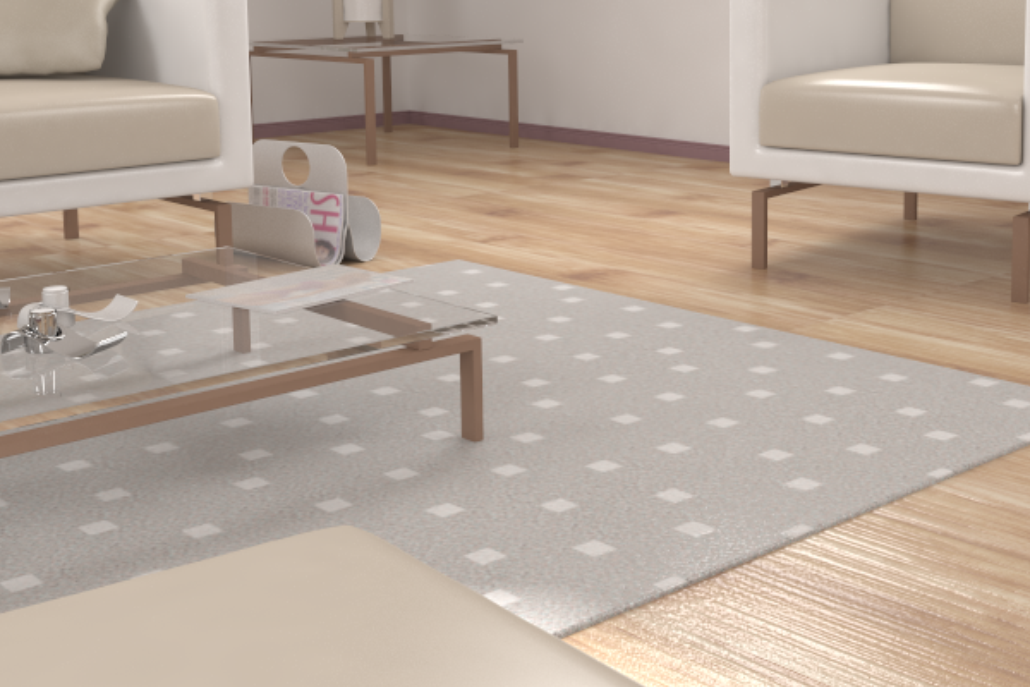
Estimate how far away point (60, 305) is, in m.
2.028
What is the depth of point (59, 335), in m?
1.873
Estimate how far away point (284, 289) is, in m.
2.251
